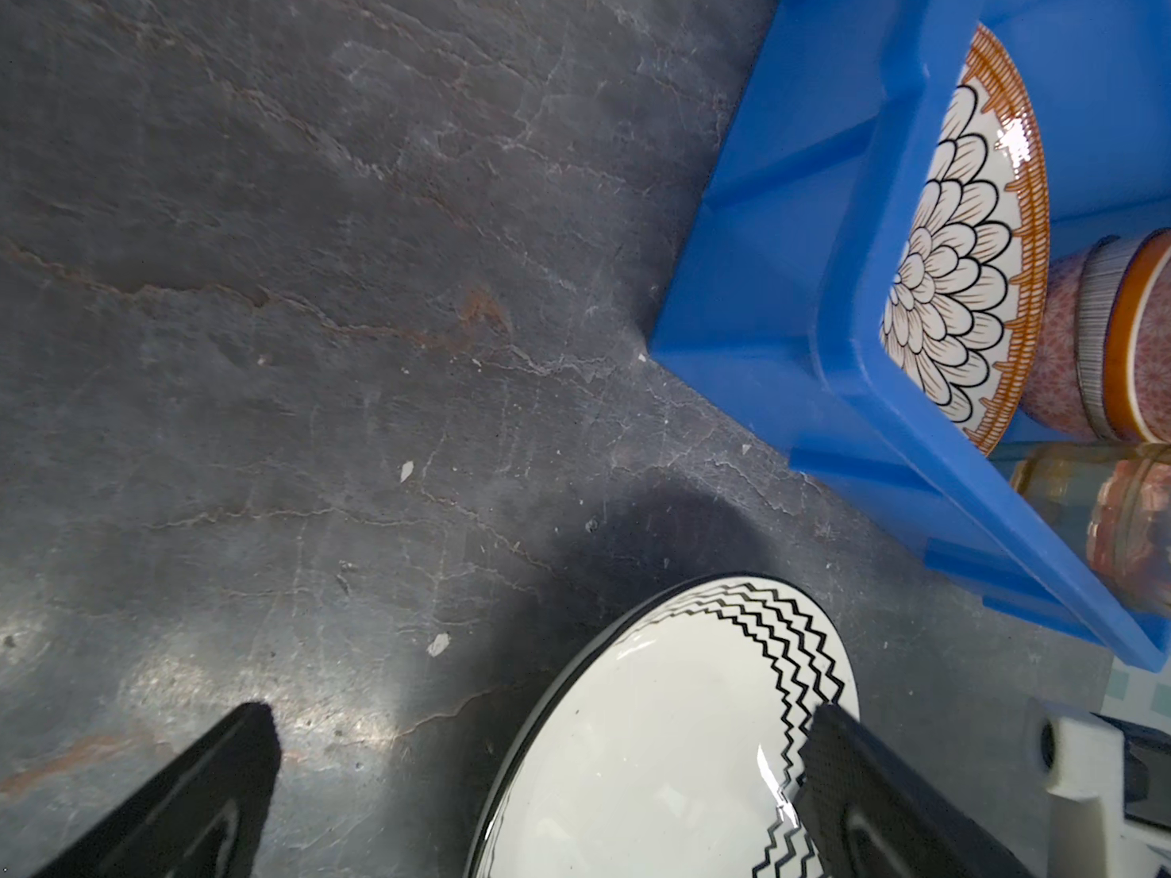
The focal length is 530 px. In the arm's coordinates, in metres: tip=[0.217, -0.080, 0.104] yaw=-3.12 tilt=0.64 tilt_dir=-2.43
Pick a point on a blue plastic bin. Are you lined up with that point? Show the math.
Blue plastic bin: at (767, 333)
Where the gripper would land if lowered straight down: (385, 575)
Error right in the picture ≈ 0.101 m
Error up in the picture ≈ 0.074 m
Picture right, in the arm's axes = (cos(yaw), sin(yaw)) = (cos(-3.12), sin(-3.12)) = (-1.000, -0.022)
Picture up, in the arm's axes = (-sin(yaw), cos(yaw)) = (0.022, -1.000)
Move = error right × picture right + error up × picture up = 0.101 × (-1.000, -0.022) + 0.074 × (0.022, -1.000) = (-0.099, -0.076) m
Target = tip + move = (0.217, -0.080) + (-0.099, -0.076) = (0.118, -0.156) m
Distance to move = √((-0.099)² + (-0.076)²) = 0.125 m
Lined up (within 0.02 m)? 0.125 ≥ 0.02, so no
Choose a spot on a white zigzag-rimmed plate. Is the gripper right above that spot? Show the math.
White zigzag-rimmed plate: at (640, 822)
Where the gripper would land if lowered straight down: (385, 575)
Error right in the picture ≈ 0.104 m
Error up in the picture ≈ -0.117 m
Picture right, in the arm's axes = (cos(yaw), sin(yaw)) = (cos(-3.12), sin(-3.12)) = (-1.000, -0.022)
Picture up, in the arm's axes = (-sin(yaw), cos(yaw)) = (0.022, -1.000)
Move = error right × picture right + error up × picture up = 0.104 × (-1.000, -0.022) + (-0.117) × (0.022, -1.000) = (-0.107, 0.115) m
Target = tip + move = (0.217, -0.080) + (-0.107, 0.115) = (0.110, 0.035) m
Distance to move = √((-0.107)² + 0.115²) = 0.157 m
Lined up (within 0.02 m)? 0.157 ≥ 0.02, so no
